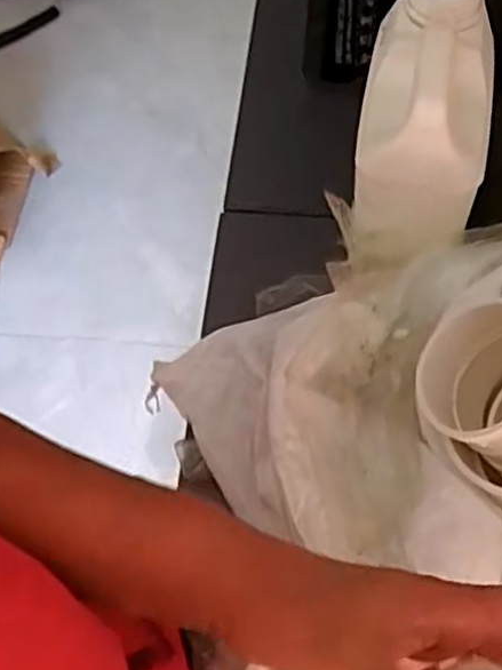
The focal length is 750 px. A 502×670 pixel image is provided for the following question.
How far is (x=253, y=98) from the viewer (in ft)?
2.000

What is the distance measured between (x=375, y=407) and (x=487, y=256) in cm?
12.4

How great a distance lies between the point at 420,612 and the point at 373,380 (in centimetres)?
19.7

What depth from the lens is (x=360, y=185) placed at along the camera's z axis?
456mm

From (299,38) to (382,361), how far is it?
301mm

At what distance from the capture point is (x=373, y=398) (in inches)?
17.90

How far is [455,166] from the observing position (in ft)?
1.333

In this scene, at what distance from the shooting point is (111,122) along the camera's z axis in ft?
5.673

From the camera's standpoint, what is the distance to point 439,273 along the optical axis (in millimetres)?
478

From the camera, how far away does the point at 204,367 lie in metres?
0.497

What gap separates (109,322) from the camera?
1.600 meters

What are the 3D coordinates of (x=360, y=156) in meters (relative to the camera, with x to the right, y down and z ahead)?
(0.067, -0.109, 0.439)

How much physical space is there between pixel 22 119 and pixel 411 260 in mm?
1449

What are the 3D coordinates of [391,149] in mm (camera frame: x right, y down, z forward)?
(81, -108, 414)

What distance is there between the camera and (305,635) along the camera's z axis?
0.262 metres

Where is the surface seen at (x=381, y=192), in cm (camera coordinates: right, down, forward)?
(8.1, -8.9, 44.8)
